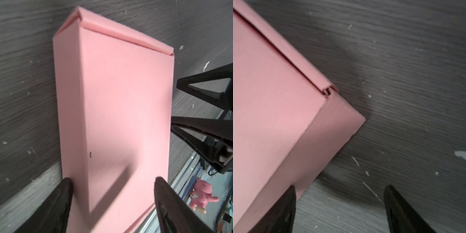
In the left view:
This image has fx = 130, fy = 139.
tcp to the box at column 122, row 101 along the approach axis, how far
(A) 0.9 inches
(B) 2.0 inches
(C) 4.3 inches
(A)

